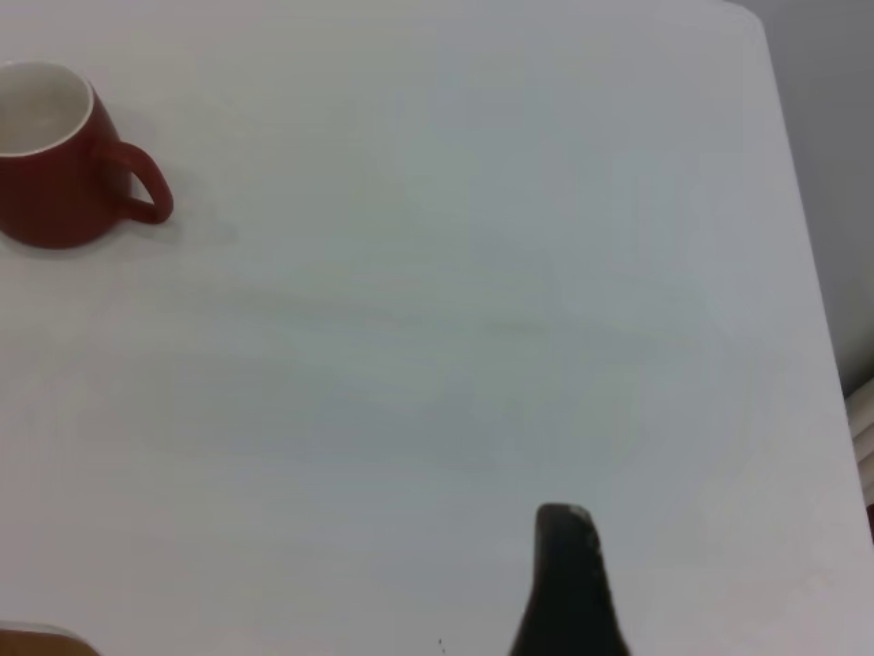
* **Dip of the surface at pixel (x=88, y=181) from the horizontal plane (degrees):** 89 degrees
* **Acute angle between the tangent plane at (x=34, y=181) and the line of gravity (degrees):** 2 degrees
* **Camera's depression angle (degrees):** 60 degrees
